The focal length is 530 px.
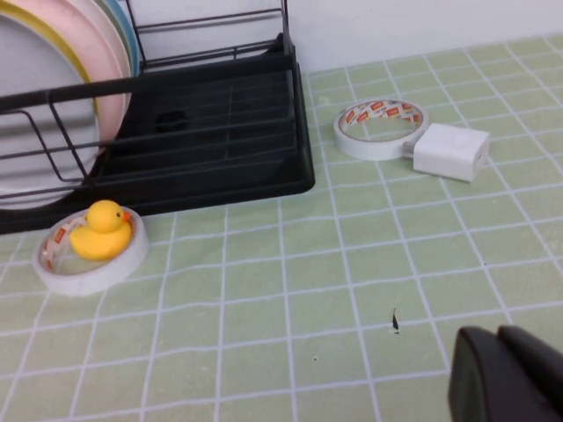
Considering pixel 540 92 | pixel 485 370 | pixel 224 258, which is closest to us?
pixel 485 370

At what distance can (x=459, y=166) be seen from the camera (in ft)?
1.556

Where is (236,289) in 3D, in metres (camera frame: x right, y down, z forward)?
(-0.034, 0.052, 0.417)

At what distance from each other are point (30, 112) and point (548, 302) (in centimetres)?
43.8

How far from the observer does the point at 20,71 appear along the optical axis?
1.560ft

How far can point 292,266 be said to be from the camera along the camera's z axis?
42.9 cm

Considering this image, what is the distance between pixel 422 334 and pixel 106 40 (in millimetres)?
379

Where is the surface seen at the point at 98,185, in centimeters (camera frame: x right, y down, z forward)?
(-16.7, -3.4, 49.4)

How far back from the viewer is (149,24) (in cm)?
69.6

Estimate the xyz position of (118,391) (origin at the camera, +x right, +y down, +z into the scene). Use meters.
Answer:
(-0.108, 0.113, 0.360)

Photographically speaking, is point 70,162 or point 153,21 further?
point 153,21

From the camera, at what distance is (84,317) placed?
1.359 feet

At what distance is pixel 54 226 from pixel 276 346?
242 mm

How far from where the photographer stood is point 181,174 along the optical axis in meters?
0.489

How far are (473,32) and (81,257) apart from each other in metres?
0.550

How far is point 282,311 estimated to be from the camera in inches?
15.55

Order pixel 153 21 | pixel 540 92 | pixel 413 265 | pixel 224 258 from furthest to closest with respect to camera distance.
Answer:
pixel 153 21 > pixel 540 92 > pixel 224 258 > pixel 413 265

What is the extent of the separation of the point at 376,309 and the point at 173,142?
10.93 inches

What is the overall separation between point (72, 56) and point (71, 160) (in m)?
0.091

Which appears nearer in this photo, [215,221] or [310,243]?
[310,243]

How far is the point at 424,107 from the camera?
59.4cm

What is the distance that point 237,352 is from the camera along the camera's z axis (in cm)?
37.2

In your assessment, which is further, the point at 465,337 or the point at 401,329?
the point at 401,329
